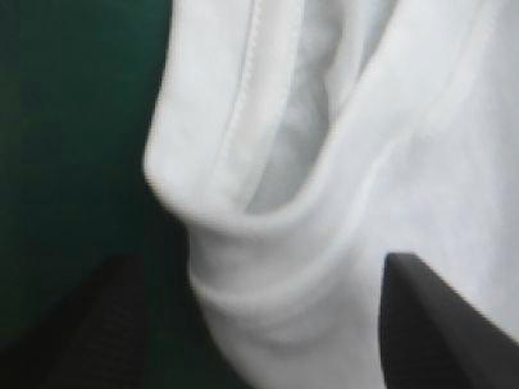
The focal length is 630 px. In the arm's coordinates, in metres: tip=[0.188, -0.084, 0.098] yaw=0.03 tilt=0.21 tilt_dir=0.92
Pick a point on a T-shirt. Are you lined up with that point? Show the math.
T-shirt: pixel (280, 178)
Spot straight below the gripper: (259, 266)
Gap right in the image: about 0.006 m
Gap up in the image: about 0.018 m
Image right, in the arm's axes = (cos(yaw), sin(yaw)) = (cos(0.03), sin(0.03)) = (1.000, 0.030)
Image up, in the arm's axes = (-sin(yaw), cos(yaw)) = (-0.030, 1.000)
Move = gap right * image right + gap up * image up = 0.006 * (1.000, 0.030) + 0.018 * (-0.030, 1.000) = (0.005, 0.018) m
Goal = tip + move = (0.188, -0.084) + (0.005, 0.018) = (0.193, -0.066) m
Distance to move = sqrt(0.005^2 + 0.018^2) = 0.019 m
Lined up (within 0.02 m)? 0.019 < 0.02, so yes
